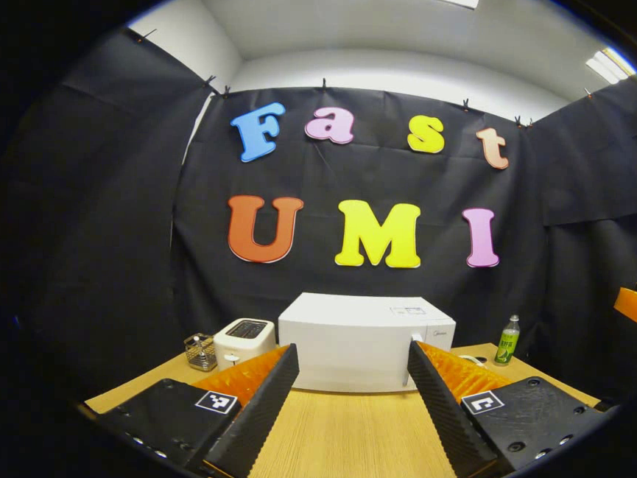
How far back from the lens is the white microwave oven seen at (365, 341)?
Roughly 43.3 centimetres
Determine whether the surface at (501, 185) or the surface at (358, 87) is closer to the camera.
The surface at (501, 185)
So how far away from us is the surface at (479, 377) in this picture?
Roughly 7.2 centimetres
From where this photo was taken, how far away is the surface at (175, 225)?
Roughly 82.7 centimetres
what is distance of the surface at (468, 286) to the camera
Roughly 78.5 centimetres
